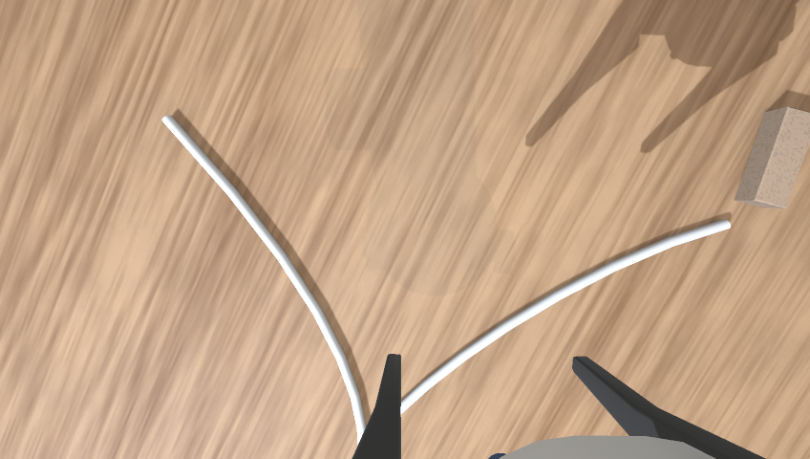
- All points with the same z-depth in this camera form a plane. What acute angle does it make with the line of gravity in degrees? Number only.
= 85
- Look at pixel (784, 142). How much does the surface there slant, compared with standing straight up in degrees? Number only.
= 90
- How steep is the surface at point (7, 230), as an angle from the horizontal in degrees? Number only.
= 0
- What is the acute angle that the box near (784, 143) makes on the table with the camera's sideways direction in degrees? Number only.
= 76
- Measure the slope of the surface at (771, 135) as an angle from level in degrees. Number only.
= 90
